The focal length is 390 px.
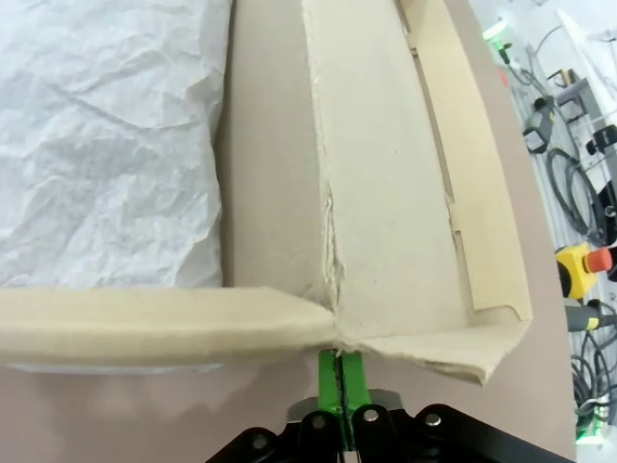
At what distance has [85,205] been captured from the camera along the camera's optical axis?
0.315 ft

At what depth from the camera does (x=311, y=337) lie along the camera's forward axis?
7.3cm

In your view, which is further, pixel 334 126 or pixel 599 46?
pixel 599 46

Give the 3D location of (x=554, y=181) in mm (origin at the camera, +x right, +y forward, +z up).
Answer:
(465, 643, 100)

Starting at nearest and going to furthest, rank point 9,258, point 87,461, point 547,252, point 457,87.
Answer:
1. point 9,258
2. point 87,461
3. point 457,87
4. point 547,252

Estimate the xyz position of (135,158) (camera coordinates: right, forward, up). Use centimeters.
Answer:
(-5.2, 11.0, 2.2)

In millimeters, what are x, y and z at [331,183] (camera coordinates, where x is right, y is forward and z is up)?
(5, 86, 10)

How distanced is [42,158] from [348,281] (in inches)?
3.40

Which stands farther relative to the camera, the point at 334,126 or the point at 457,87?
the point at 457,87

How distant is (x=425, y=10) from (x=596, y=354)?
1.971 feet

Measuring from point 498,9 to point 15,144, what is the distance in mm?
717

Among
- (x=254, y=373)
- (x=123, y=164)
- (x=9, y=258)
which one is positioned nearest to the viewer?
(x=9, y=258)

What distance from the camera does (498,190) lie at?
0.261 m

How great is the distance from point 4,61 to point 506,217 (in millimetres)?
289

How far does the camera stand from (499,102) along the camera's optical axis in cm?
38.1

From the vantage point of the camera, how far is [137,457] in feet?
0.472

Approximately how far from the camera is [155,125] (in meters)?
0.117

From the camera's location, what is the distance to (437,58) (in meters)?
0.307

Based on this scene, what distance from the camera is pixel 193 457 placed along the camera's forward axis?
0.510 feet

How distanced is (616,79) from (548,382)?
1.090 meters

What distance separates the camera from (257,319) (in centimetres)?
7.1

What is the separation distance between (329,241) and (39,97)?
9.2cm

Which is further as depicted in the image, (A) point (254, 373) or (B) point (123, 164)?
(A) point (254, 373)
